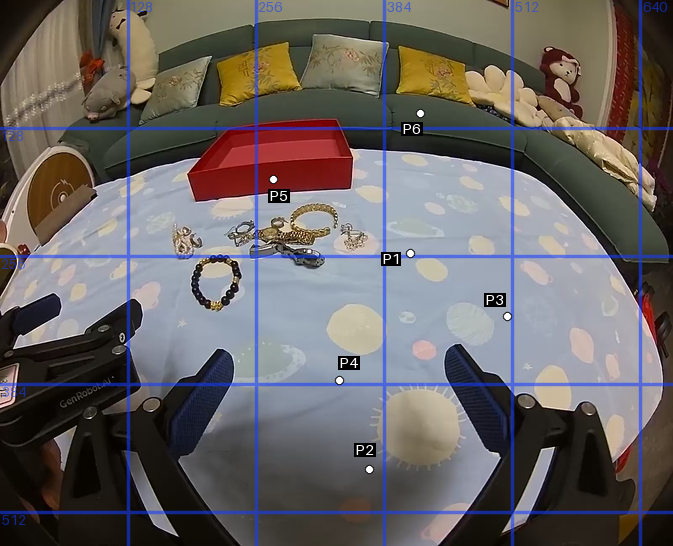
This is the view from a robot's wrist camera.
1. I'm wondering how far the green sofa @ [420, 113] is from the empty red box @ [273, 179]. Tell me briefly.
It's about 85.8 centimeters.
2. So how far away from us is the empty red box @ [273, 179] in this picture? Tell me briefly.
Roughly 33.6 centimeters from the viewpoint.
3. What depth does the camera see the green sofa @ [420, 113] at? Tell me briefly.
Estimated at 86.9 centimeters.
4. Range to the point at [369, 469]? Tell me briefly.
Looks like 13.0 centimeters.
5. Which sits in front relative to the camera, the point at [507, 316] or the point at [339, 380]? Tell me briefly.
The point at [339, 380], it seems.
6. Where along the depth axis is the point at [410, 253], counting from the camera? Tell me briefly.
Roughly 26.9 centimeters.
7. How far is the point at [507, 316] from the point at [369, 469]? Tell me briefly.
Straight line: 18.7 centimeters.
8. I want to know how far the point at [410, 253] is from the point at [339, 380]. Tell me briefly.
Somewhere around 15.5 centimeters.
